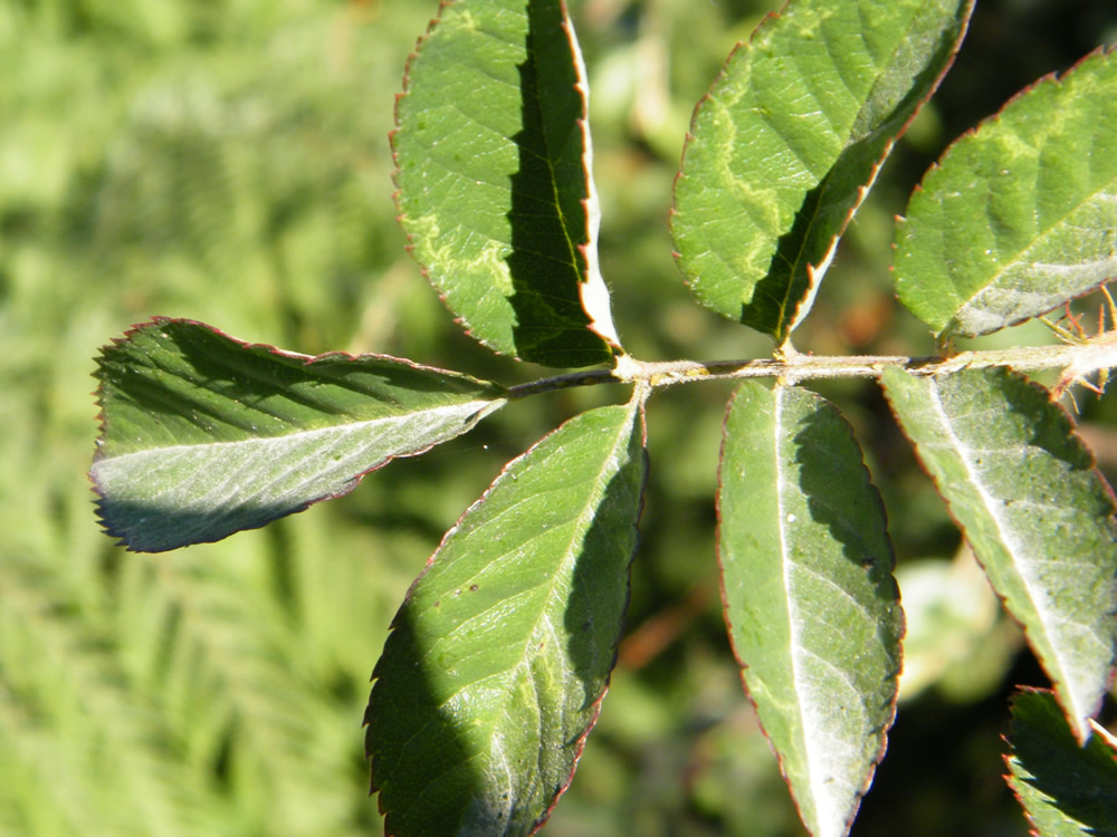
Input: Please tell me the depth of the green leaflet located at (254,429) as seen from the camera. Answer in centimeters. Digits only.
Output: 9.3
